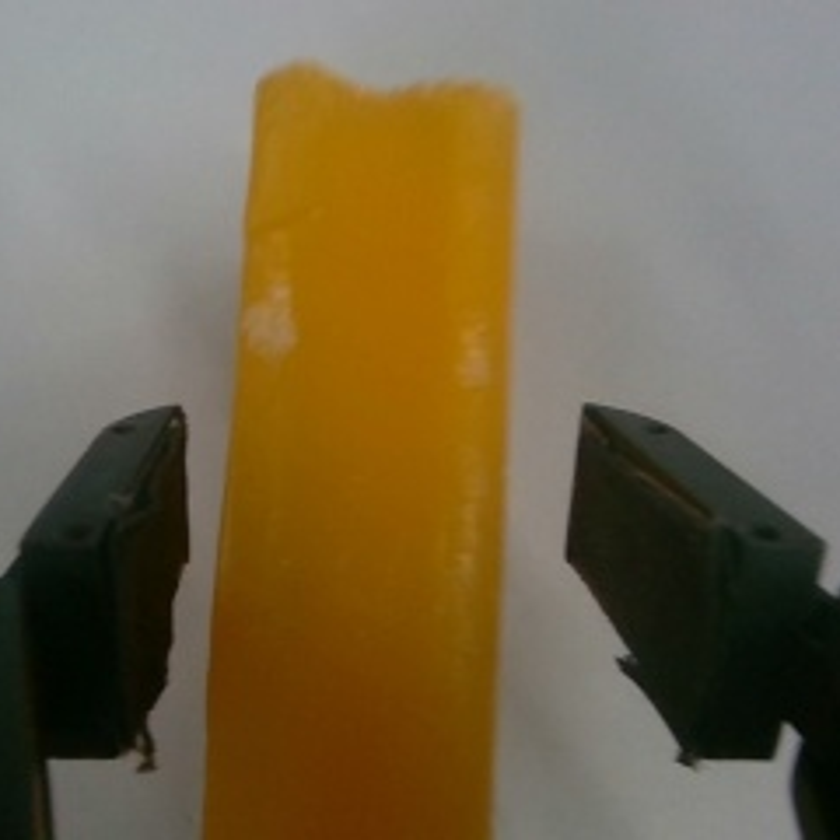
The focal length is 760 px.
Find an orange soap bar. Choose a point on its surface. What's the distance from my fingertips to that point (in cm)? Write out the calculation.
Where the fingertips would meet: at (377, 463), depth ≈ 11.2 cm
Orange soap bar: at (362, 530), depth ≈ 8.0 cm
Forward = object depth − fingertip depth = 8.0 − 11.2 = -3.2 cm
Right of the fingertips ≈ -0.4 cm
Down from the fingertips ≈ 0.5 cm
Distance = √(forward² + right² + down²) = √((-3.2)² + (-0.4)² + 0.5²) = 3.3 cm
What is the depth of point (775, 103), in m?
0.150
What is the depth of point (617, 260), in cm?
14.7
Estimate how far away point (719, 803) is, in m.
0.136
